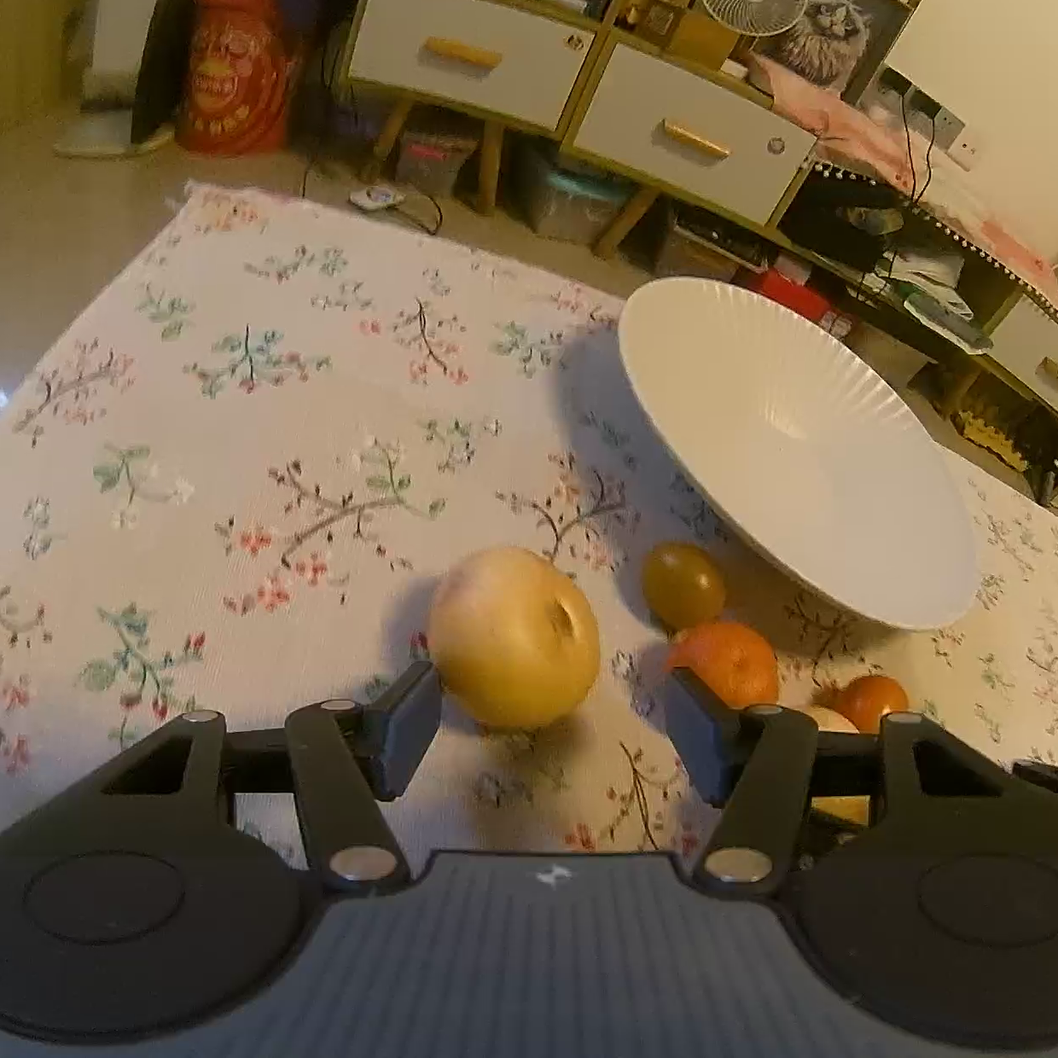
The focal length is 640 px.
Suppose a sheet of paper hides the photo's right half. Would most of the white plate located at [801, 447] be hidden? yes
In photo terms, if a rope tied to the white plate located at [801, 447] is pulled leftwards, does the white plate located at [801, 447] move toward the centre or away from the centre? toward the centre
